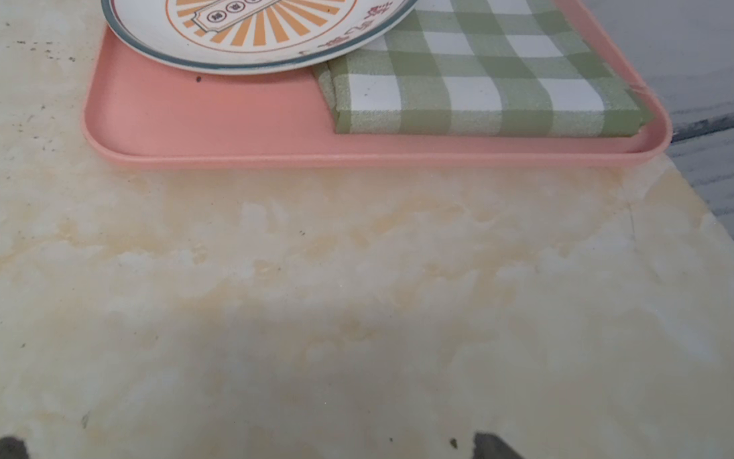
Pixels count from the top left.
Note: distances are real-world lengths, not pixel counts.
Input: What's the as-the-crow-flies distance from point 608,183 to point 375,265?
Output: 12.9 centimeters.
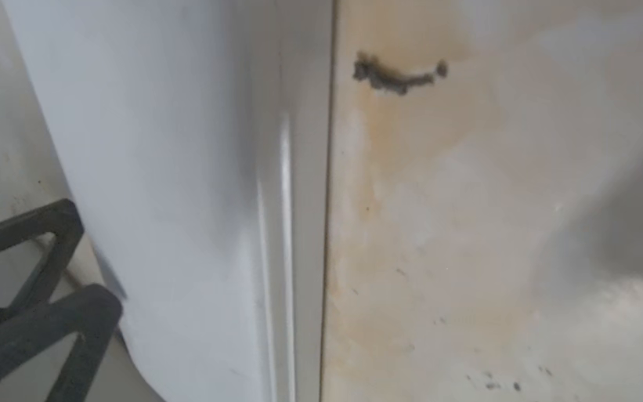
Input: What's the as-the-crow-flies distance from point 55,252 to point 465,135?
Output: 19.7 centimeters.
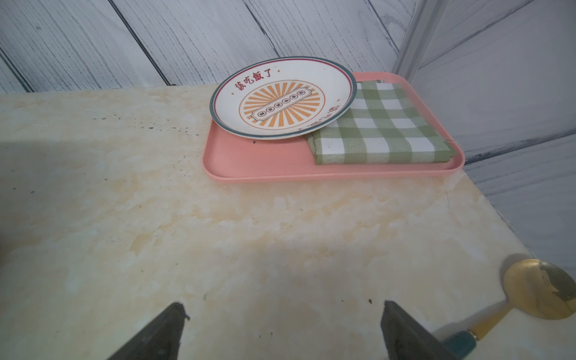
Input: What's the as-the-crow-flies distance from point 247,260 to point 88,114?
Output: 32.6 centimeters.
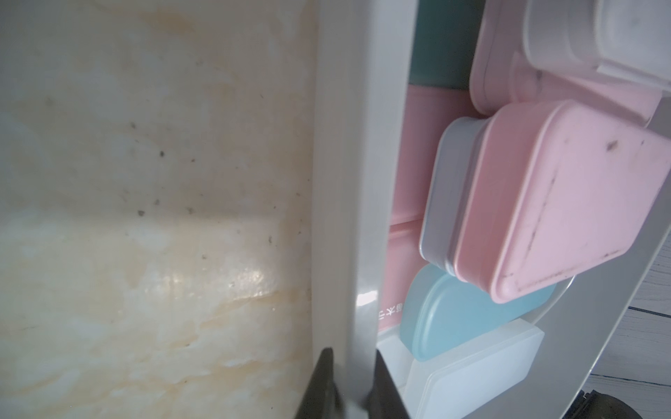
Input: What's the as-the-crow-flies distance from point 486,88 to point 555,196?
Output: 5.1 centimeters.
